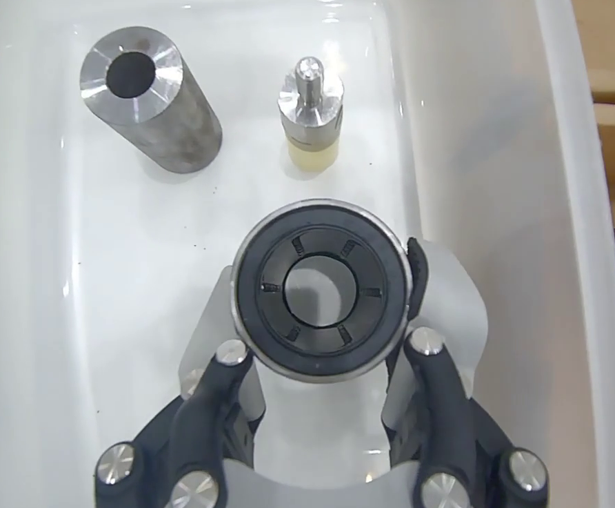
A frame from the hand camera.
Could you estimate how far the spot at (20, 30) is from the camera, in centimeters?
Approximately 17.5 cm
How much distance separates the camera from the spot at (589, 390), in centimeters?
Approximately 6.2 cm
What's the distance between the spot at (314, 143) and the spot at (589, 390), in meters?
Approximately 0.120 m
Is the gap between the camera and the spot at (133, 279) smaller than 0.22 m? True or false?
True
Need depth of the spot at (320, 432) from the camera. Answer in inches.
Approximately 6.1 in
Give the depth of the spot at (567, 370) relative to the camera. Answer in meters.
Approximately 0.068 m
